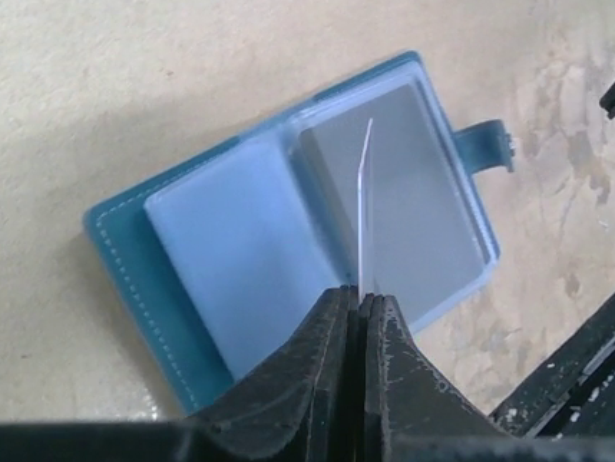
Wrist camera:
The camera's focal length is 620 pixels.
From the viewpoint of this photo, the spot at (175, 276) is 7.3 inches away.
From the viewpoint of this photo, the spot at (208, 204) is 7.6 inches away.
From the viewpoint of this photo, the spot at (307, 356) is 3.9 inches away.
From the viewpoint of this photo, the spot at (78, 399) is 7.6 inches away.
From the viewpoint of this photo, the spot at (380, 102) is 9.1 inches away.
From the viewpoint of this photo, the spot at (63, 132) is 7.6 inches away.
